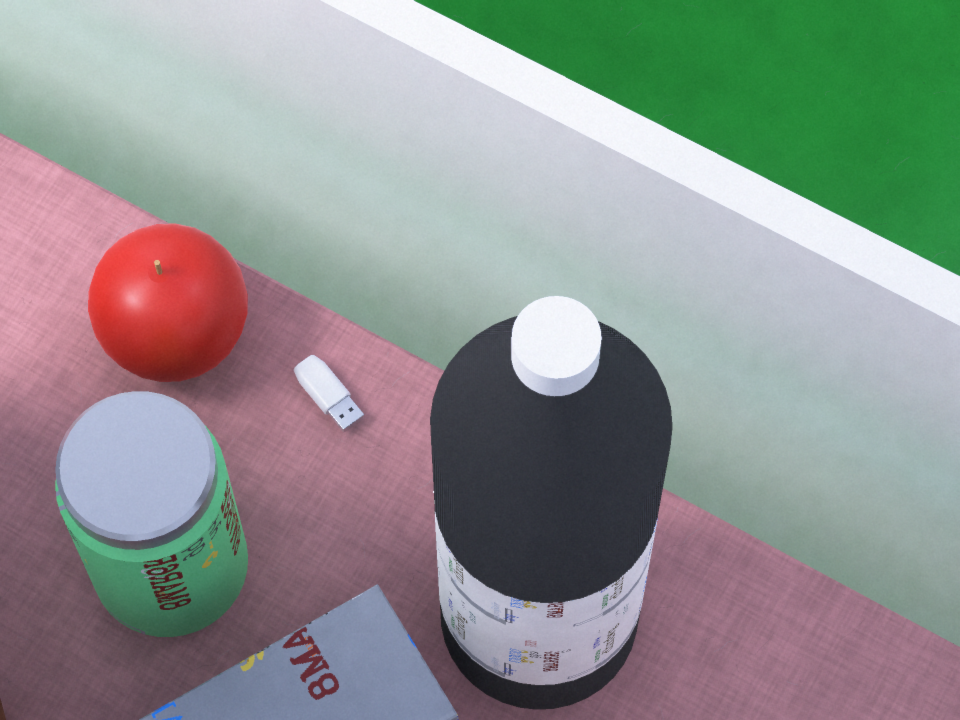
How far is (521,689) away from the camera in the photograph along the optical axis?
111.5 cm

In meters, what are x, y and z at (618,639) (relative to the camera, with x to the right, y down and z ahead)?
(0.058, 0.117, 1.090)

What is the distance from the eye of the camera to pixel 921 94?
7.137ft

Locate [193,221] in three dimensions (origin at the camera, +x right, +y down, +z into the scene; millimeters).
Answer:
(-160, -77, 1452)

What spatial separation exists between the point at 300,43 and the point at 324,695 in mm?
300

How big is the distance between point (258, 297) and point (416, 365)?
3.22 inches

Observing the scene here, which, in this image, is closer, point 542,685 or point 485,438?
point 485,438

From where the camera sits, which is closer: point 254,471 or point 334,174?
point 254,471

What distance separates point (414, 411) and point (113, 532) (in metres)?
0.20

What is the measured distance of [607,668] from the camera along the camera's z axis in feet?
3.67

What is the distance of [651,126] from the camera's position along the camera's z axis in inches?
43.47

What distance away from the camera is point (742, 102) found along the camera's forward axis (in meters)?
2.17

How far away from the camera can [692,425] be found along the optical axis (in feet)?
4.31

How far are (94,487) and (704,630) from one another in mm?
286

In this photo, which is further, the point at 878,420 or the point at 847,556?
the point at 847,556

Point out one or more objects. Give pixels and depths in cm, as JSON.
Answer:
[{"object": "plug", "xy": [328, 392], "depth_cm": 119.1}]

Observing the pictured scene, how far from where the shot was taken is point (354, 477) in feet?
3.88

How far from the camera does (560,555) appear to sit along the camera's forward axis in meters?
0.95
